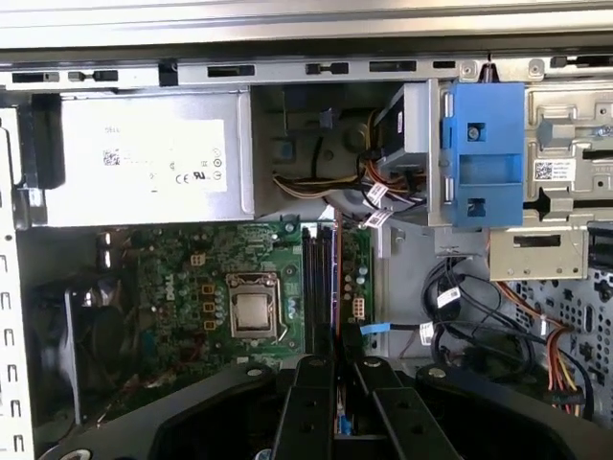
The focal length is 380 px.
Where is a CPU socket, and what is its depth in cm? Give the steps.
Pixel: (254, 291)
Edges: (252, 273), (255, 338)
Size in the image = √((255 - 252)² + (338 - 273)²) = 65 px
True size ≈ 6.6 cm
Distance = focal length · true size / size in the image = 380 · 6.6 / 65 = 38.6 cm
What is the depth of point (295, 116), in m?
0.232
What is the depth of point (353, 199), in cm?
38.4
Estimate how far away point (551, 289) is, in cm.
32.7
